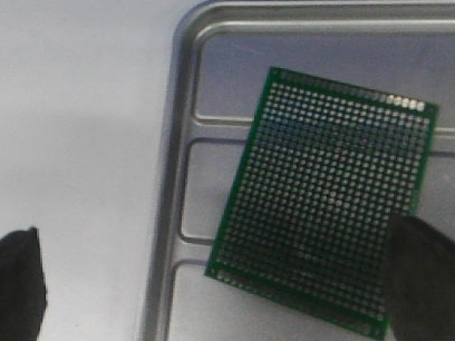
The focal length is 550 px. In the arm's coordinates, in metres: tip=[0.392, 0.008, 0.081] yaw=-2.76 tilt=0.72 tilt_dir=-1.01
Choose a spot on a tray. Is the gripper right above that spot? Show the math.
Tray: pixel (172, 194)
Where the gripper would land: (252, 283)
Gap right in the image ≈ -0.028 m
Gap up in the image ≈ 0.032 m
Image right, in the arm's axes = (cos(yaw), sin(yaw)) = (cos(-2.76), sin(-2.76)) = (-0.928, -0.372)
Image up, in the arm's axes = (-sin(yaw), cos(yaw)) = (0.372, -0.928)
Move = gap right * image right + gap up * image up = -0.028 * (-0.928, -0.372) + 0.032 * (0.372, -0.928) = (0.038, -0.019) m
Goal = tip + move = (0.392, 0.008) + (0.038, -0.019) = (0.430, -0.011) m
Length of the move = sqrt(0.038^2 + (-0.019)^2) = 0.042 m
Lined up (within 0.02 m)? 0.042 >= 0.02, so no
